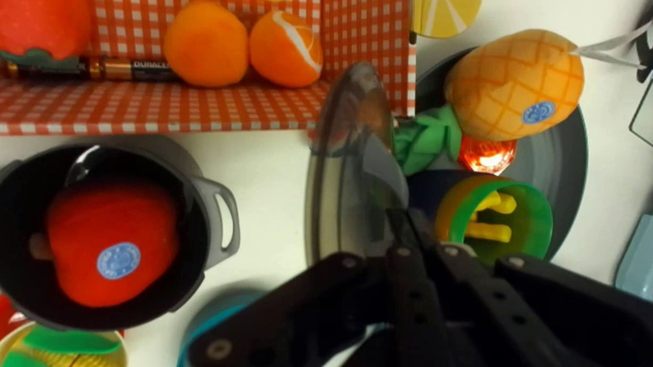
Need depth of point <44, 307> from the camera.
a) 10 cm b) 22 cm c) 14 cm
b

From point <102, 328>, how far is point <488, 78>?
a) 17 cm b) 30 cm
b

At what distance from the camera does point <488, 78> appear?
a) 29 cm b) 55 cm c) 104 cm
a

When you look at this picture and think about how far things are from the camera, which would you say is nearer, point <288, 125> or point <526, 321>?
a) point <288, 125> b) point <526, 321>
b

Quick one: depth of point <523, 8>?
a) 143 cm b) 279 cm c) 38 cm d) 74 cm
c

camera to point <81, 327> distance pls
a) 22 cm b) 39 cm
a

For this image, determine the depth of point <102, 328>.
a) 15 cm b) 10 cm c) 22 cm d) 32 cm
c

